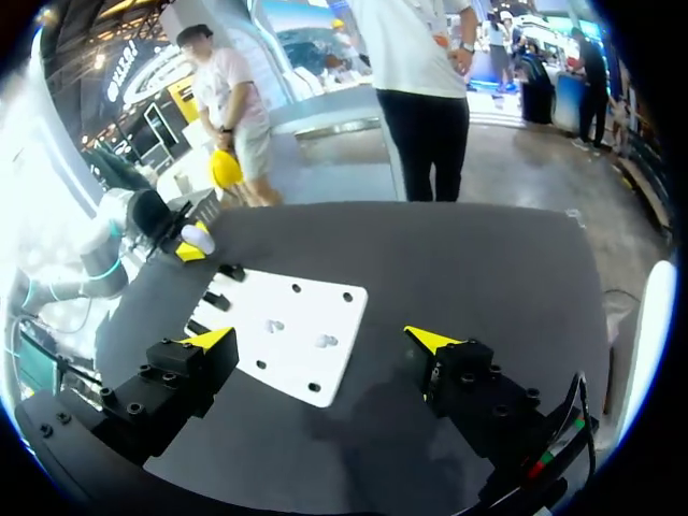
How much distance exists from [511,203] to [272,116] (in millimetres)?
1705

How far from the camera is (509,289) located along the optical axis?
21.9 centimetres

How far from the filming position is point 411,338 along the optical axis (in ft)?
0.313

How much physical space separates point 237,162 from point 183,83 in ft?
15.921

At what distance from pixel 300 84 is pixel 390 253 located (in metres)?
3.415

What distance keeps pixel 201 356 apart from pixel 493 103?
127.53 inches

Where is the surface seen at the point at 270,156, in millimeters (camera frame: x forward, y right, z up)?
(1208, -350, 556)

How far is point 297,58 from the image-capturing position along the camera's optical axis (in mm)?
2396

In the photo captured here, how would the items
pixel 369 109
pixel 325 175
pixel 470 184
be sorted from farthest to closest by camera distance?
1. pixel 325 175
2. pixel 470 184
3. pixel 369 109

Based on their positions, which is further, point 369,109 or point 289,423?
point 369,109

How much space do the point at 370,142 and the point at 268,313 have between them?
218.2cm

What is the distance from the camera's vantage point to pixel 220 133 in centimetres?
101.3

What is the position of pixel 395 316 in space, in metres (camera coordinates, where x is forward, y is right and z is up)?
(0.259, 0.077, -0.077)

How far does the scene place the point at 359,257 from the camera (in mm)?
336

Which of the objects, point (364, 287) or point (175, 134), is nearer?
point (364, 287)

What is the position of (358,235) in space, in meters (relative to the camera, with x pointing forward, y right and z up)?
(0.365, 0.045, 0.026)

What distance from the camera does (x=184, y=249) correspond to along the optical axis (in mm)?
294

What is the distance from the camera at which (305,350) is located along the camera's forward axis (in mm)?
259

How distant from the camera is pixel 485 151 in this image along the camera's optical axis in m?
1.486

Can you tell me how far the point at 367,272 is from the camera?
31.4 cm

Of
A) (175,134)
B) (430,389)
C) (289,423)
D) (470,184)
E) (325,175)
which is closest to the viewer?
(430,389)

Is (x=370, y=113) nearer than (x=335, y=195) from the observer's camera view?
Yes

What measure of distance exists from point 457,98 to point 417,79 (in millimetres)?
151
